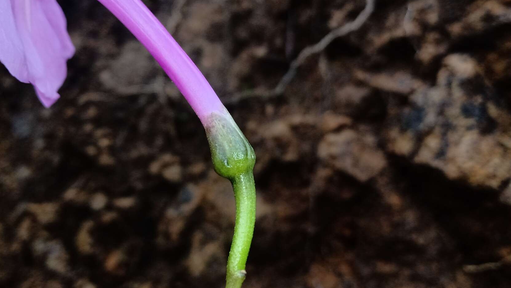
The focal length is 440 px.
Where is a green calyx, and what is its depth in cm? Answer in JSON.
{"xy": [228, 147], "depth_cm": 6.8}
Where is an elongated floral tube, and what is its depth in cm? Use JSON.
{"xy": [130, 16], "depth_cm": 7.9}
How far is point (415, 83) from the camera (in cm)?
9.6
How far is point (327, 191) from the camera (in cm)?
10.4
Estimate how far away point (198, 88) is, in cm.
7.5
